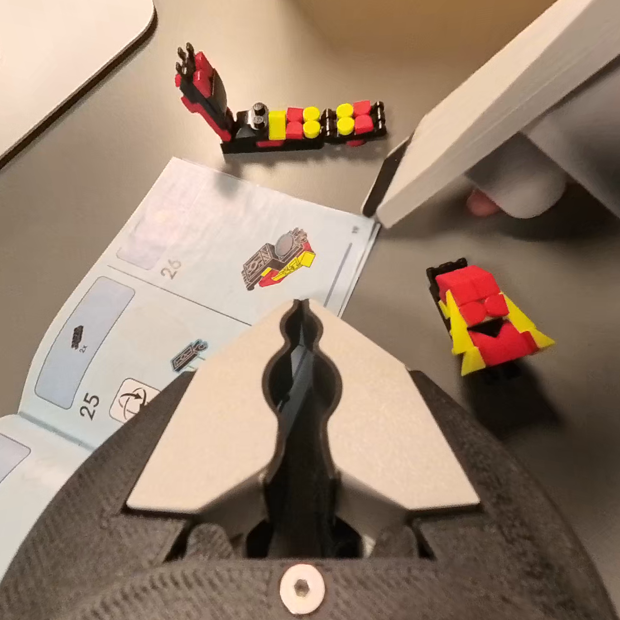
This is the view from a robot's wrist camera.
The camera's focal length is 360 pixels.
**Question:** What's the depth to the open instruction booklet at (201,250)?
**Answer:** ~6.6 in

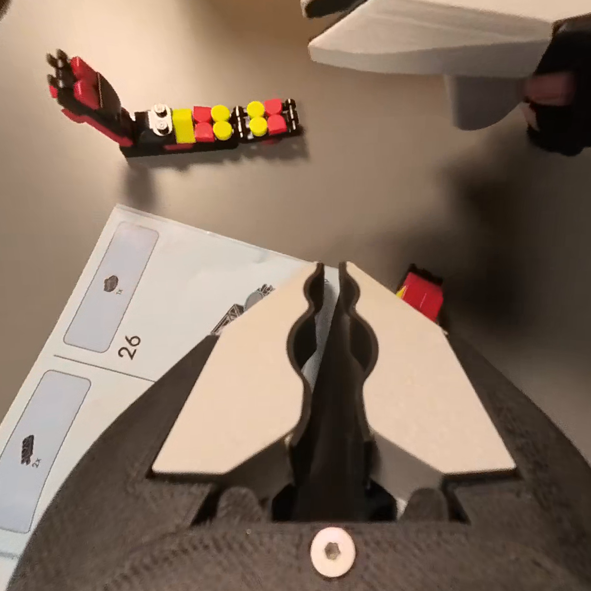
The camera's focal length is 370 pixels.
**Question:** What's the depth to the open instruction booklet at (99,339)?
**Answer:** ~6.1 in

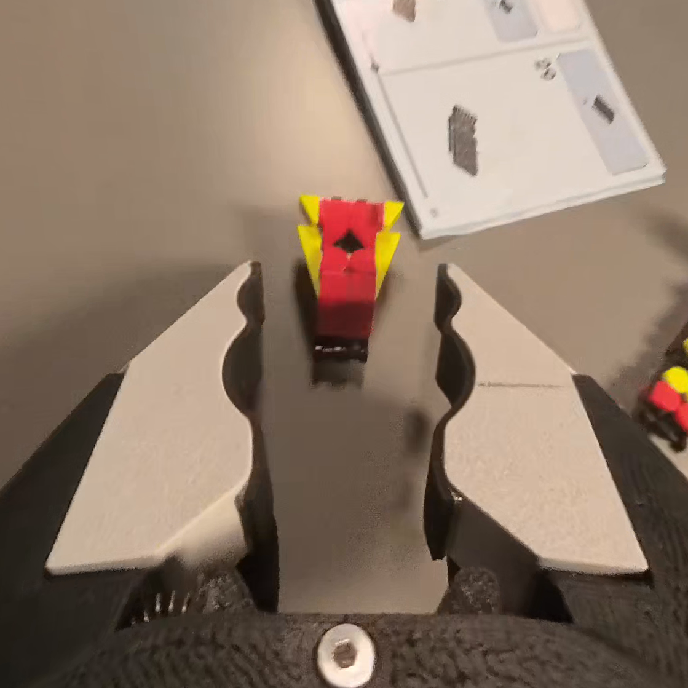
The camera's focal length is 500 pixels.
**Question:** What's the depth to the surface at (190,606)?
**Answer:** ~2.7 in

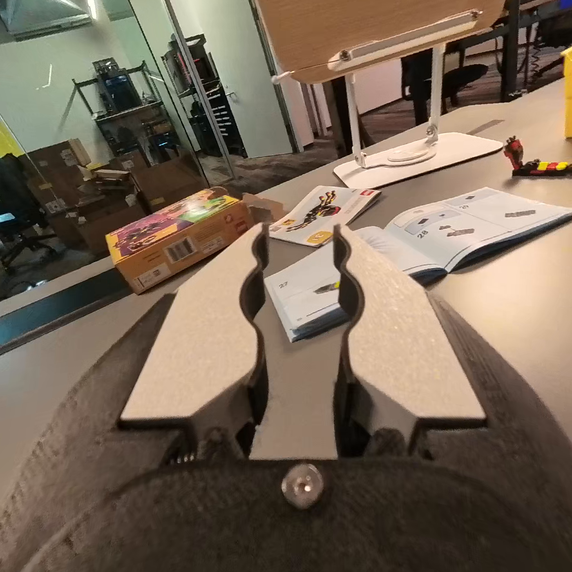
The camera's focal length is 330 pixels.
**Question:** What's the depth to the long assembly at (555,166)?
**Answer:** ~12.7 in

